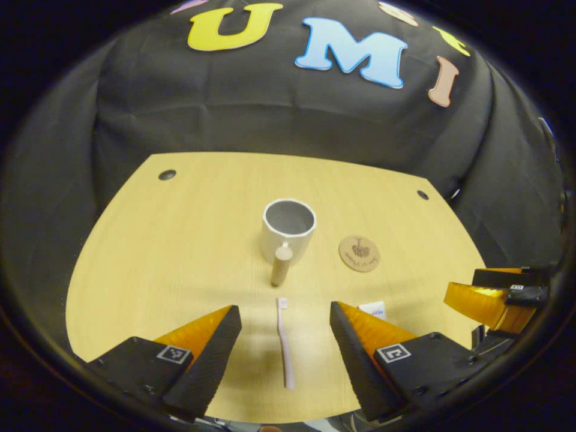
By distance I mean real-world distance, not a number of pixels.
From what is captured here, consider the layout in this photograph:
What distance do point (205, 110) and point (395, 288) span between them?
2.791 ft

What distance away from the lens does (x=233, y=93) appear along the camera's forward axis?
53.0 centimetres

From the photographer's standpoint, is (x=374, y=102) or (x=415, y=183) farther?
(x=415, y=183)

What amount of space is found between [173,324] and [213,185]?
421mm

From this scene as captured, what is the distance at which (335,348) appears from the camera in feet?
0.755

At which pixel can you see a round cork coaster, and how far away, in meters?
[359, 253], 0.384 meters

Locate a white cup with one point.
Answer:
[288, 231]

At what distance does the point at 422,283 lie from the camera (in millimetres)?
333

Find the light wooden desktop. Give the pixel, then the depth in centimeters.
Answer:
(185,239), 35.5 centimeters

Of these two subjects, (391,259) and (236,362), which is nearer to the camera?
(236,362)

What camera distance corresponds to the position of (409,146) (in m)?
0.662

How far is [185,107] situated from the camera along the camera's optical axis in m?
0.549

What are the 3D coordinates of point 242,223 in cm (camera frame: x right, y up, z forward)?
(-10.0, -1.9, 41.3)

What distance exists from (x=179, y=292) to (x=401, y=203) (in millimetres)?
668

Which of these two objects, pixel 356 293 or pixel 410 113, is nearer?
pixel 356 293

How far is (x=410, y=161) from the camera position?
0.718m

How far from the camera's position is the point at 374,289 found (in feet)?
1.058

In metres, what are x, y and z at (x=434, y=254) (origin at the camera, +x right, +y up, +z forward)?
(0.399, -0.116, 0.401)

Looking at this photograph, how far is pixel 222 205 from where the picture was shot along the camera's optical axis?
454mm

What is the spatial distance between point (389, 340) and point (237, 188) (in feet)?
1.670

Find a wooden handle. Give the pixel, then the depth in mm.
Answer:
[281, 265], 240 mm

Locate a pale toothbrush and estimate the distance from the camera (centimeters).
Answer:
(285, 342), 23.2 centimeters
